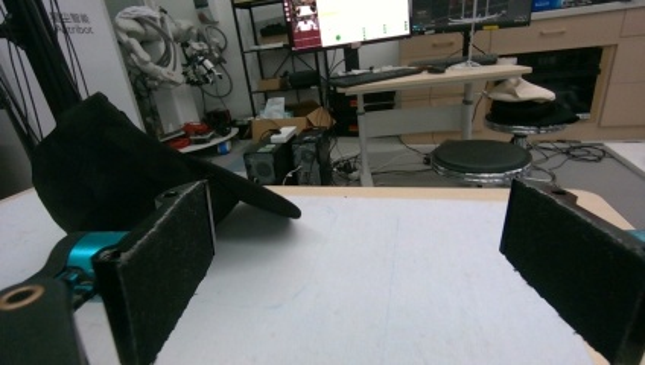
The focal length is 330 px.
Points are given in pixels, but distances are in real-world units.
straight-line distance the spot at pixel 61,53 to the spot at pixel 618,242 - 1.7 meters
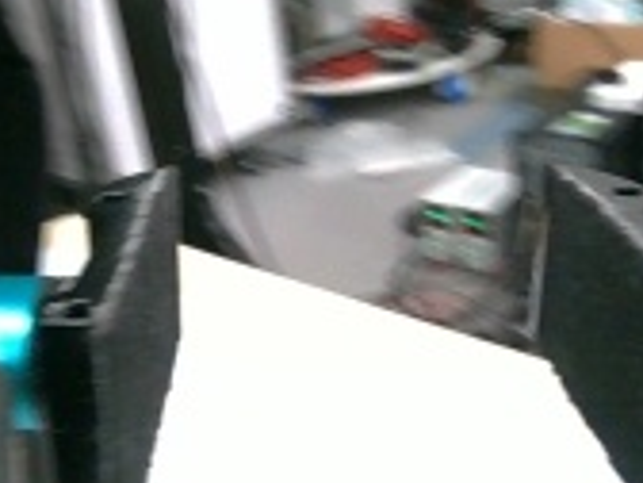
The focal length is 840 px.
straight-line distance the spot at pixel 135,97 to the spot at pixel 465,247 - 0.8 meters
